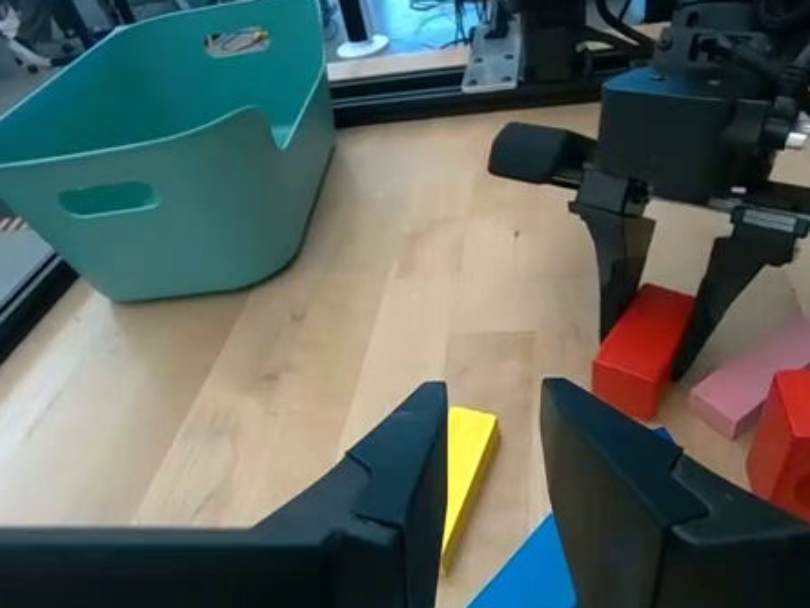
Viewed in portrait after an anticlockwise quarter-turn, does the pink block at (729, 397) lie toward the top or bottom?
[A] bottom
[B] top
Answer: [B] top
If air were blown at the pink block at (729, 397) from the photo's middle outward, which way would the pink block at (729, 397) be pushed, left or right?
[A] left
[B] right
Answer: [B] right
